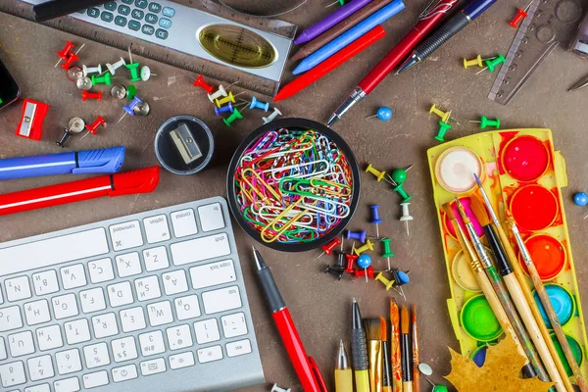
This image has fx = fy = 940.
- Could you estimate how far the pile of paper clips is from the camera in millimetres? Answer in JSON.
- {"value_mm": 636}
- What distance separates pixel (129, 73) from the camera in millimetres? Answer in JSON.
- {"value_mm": 672}
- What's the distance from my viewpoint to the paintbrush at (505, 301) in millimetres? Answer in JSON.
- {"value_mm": 665}
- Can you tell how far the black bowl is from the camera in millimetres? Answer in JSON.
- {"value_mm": 627}
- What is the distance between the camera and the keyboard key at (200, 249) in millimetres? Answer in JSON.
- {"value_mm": 660}
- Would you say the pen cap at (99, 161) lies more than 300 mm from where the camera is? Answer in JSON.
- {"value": true}
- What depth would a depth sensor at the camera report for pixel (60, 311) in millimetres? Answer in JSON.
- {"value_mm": 660}
